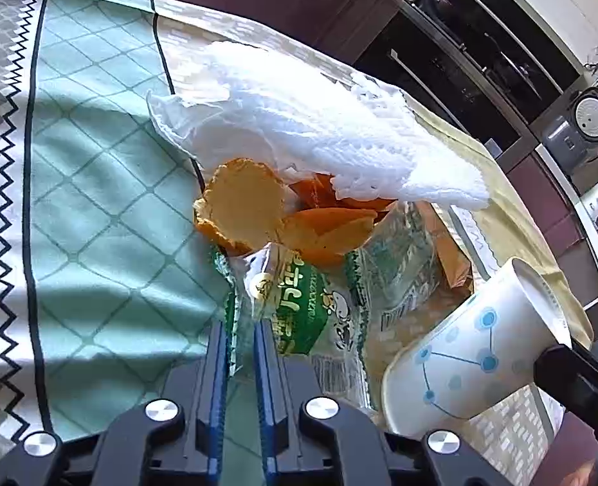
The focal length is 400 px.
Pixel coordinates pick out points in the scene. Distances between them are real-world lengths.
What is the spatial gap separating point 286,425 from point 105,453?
0.038 meters

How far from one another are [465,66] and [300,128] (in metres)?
1.643

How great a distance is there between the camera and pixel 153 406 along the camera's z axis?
0.247ft

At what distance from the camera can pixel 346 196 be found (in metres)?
0.184

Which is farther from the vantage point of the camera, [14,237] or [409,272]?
[409,272]

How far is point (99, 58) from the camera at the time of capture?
187 mm

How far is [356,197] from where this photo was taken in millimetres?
184

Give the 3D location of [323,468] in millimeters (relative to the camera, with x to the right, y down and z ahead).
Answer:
(6, 44, 68)

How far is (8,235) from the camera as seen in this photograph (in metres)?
0.109

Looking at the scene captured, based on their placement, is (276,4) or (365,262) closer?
(365,262)

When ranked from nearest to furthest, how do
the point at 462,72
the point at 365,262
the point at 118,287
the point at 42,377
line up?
the point at 42,377 → the point at 118,287 → the point at 365,262 → the point at 462,72

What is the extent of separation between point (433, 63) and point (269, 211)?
1667 millimetres

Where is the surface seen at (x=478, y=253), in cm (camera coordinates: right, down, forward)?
(18.5, 1.2, 37.5)

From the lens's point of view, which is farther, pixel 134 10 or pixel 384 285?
pixel 134 10

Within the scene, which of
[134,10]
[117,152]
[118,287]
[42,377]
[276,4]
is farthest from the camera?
[276,4]

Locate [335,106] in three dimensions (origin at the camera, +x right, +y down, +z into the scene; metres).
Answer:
(0.020, -0.068, 0.189)

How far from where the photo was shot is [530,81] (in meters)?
1.526

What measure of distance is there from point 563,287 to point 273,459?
2.240 ft

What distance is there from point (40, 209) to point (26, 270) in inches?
1.07

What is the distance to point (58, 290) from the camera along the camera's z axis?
0.111 m

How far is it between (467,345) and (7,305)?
168mm

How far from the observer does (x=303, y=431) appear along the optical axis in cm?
7.9

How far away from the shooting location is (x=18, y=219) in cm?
11.5
